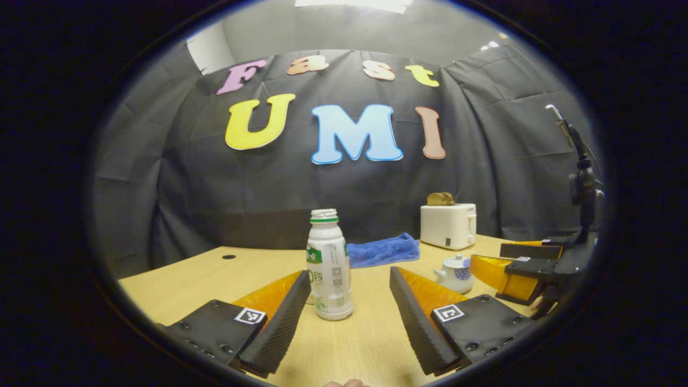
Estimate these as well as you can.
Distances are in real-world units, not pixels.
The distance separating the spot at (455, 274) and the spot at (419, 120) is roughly 79 centimetres.
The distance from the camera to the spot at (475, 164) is 73 centimetres.
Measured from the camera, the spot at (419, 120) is 72 centimetres away.
